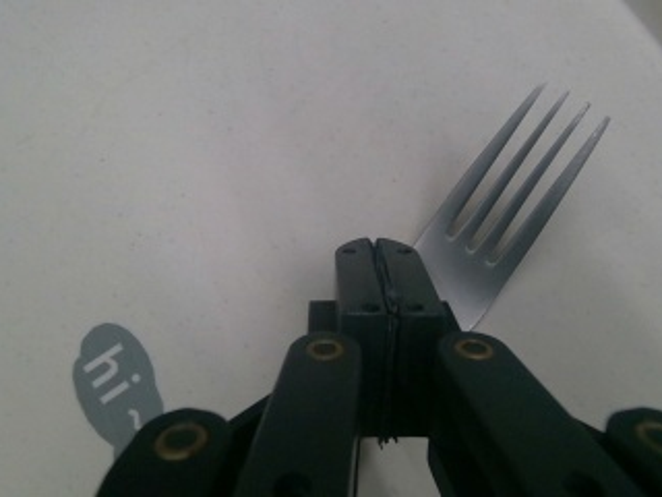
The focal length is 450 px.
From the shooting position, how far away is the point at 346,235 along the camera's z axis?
121 mm

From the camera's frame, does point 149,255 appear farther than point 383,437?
Yes

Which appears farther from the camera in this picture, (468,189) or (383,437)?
(468,189)

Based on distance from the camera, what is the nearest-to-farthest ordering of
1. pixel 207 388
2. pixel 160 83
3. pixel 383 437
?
pixel 383 437 → pixel 207 388 → pixel 160 83

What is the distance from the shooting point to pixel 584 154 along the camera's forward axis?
124 millimetres

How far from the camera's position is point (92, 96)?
0.430ft

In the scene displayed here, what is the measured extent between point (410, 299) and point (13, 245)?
10.6 centimetres

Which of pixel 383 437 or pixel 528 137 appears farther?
pixel 528 137

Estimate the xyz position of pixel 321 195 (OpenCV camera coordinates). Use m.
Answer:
(-0.002, -0.014, 0.123)

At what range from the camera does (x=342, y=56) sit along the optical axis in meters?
0.135

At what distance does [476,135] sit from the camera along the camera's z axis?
0.420 ft

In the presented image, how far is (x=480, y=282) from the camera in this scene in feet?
0.376

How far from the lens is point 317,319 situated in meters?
0.085

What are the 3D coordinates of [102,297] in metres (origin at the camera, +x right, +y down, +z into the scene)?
(-0.059, 0.012, 0.116)

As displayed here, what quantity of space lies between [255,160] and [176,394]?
0.211ft

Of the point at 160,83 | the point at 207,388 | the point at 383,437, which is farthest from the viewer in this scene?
the point at 160,83

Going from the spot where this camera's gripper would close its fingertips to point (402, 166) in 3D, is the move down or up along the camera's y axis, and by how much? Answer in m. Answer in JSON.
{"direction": "up", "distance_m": 0.029}

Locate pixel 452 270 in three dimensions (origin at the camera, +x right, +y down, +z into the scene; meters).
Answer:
(0.028, 0.005, 0.103)

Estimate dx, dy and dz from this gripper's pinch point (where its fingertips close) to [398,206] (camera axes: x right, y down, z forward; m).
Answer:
(0.009, -0.018, 0.010)

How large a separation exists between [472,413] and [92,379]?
9.3 centimetres

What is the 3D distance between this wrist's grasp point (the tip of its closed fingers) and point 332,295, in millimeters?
11

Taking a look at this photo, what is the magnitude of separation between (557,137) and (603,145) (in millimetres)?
13

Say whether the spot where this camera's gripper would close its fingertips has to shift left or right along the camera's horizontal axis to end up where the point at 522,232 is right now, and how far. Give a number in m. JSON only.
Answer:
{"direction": "right", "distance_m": 0.041}

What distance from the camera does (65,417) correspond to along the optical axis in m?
0.108

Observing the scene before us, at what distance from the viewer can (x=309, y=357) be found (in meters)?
0.070

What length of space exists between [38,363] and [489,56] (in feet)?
0.492

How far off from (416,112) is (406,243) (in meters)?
0.044
